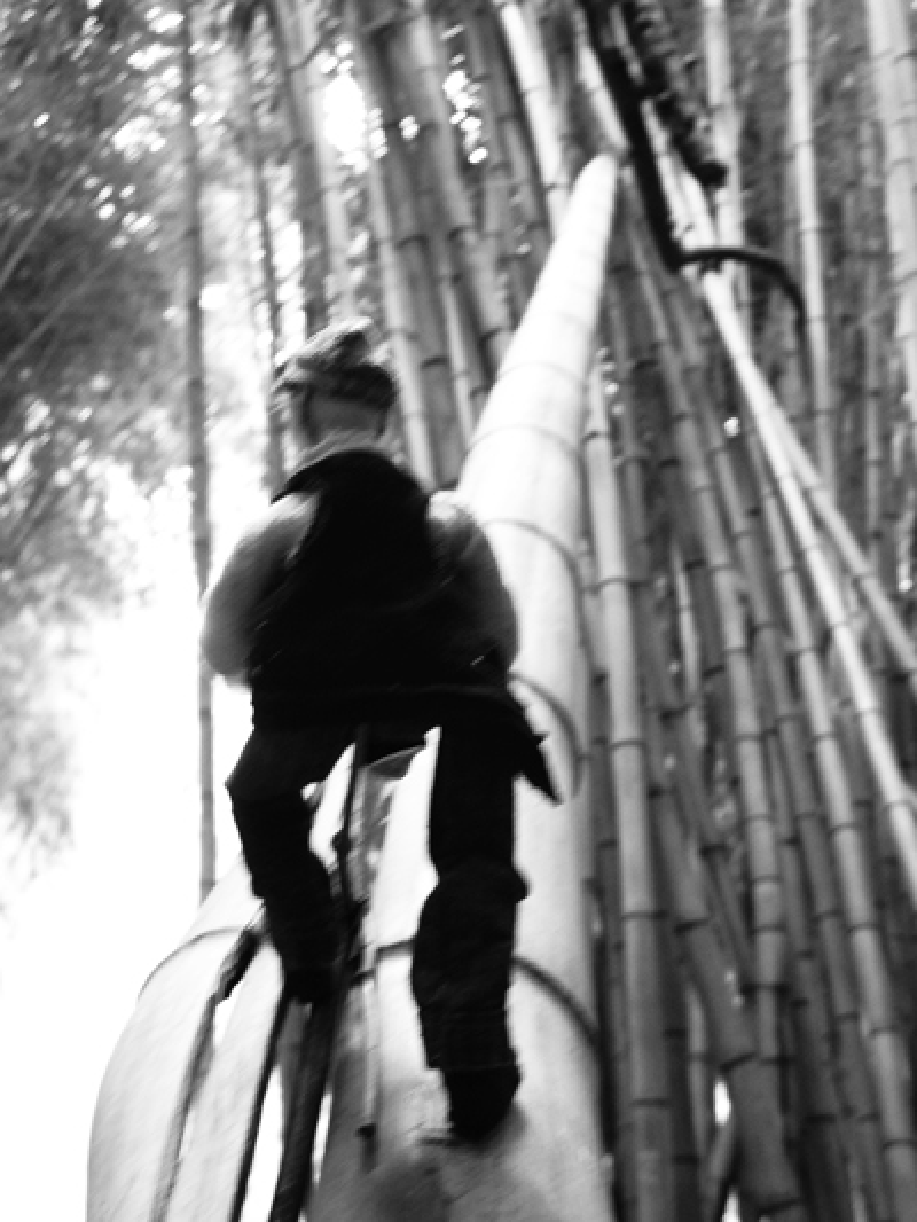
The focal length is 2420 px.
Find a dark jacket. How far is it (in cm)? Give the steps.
Pixel: (388, 613)
Edge pixels: (296, 475), (544, 787)
Apparent size = sqrt((544 - 296)^2 + (787 - 475)^2) = 399 px
True size ≈ 68.1 cm
Depth = focal length * true size / apparent size = 2420 * 68.1 / 399 = 413.0 cm
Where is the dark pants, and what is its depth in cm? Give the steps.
Pixel: (452, 902)
Edge pixels: (255, 732), (512, 1062)
Apparent size = sqrt((512 - 255)^2 + (1062 - 732)^2) = 418 px
True size ≈ 70.2 cm
Depth = focal length * true size / apparent size = 2420 * 70.2 / 418 = 406.4 cm
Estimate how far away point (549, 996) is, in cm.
415.1
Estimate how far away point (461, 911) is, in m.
3.950
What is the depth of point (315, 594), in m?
4.133
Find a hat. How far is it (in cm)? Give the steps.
Pixel: (342, 365)
Edge pixels: (283, 361), (395, 374)
Apparent size = sqrt((395 - 283)^2 + (374 - 361)^2) = 113 px
True size ≈ 19.8 cm
Depth = focal length * true size / apparent size = 2420 * 19.8 / 113 = 424.0 cm
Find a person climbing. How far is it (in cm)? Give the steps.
Pixel: (402, 677)
Edge pixels: (312, 340), (471, 1138)
Apparent size = sqrt((471 - 312)^2 + (1138 - 340)^2) = 814 px
True size ≈ 138.8 cm
Depth = focal length * true size / apparent size = 2420 * 138.8 / 814 = 412.6 cm
